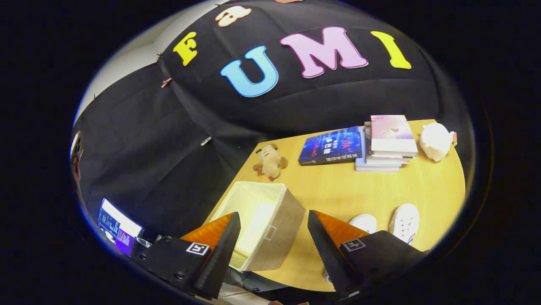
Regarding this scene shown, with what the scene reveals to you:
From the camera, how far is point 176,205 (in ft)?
2.56

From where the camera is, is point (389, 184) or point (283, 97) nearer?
point (389, 184)

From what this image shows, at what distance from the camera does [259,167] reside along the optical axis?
2.117ft

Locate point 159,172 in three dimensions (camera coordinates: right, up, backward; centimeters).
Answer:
(-83.9, -12.3, -75.4)

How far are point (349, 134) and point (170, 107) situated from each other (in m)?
1.30

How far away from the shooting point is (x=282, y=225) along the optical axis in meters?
0.29

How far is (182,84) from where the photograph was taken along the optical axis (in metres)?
0.81

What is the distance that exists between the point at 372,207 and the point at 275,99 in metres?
0.75

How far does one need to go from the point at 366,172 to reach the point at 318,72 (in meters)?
0.55

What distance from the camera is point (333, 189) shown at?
0.42 m

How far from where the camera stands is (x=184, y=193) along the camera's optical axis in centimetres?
85.6

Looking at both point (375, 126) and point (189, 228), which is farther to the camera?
point (189, 228)

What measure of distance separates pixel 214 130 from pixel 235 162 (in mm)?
368

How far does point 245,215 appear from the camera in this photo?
0.45 m

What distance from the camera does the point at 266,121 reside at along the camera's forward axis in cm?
88.7

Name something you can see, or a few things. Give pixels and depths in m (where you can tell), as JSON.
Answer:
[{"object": "blue book", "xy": [330, 145], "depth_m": 0.519}, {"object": "small plush toy", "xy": [271, 162], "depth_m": 0.641}, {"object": "table", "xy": [338, 186], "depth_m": 0.420}, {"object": "storage box", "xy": [271, 225], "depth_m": 0.257}, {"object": "lit screen", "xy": [118, 226]}]

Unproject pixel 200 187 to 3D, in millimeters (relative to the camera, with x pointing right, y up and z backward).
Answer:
(-582, -266, -961)

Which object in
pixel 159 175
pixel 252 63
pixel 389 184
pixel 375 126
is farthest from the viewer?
pixel 159 175
